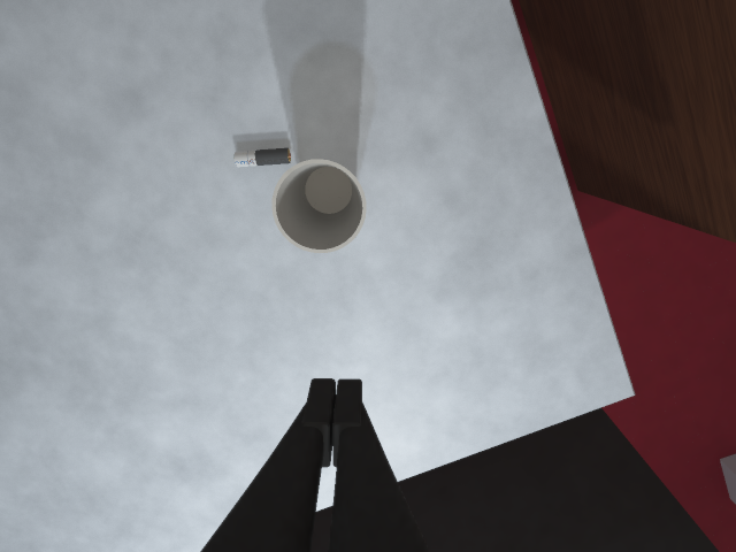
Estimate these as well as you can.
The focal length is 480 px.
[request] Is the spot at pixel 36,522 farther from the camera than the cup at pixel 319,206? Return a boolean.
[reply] True
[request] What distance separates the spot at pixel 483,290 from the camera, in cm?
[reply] 50.0cm.
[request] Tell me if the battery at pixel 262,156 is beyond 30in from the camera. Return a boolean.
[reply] False
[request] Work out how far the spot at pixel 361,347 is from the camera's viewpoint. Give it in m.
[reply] 0.520m.
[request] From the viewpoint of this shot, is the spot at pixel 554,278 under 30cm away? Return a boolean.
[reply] False
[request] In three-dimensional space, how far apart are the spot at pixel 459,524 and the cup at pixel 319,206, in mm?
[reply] 507mm.
